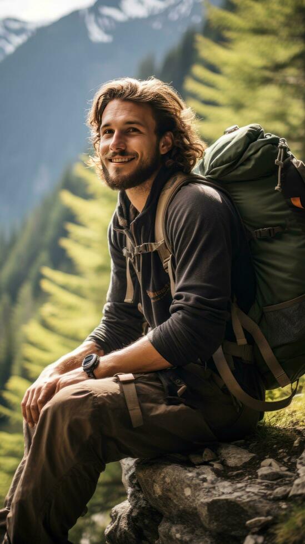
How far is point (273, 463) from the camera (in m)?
2.324
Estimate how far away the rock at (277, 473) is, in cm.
222.7
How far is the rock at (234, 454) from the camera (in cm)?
246.3
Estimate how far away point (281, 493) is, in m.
2.066
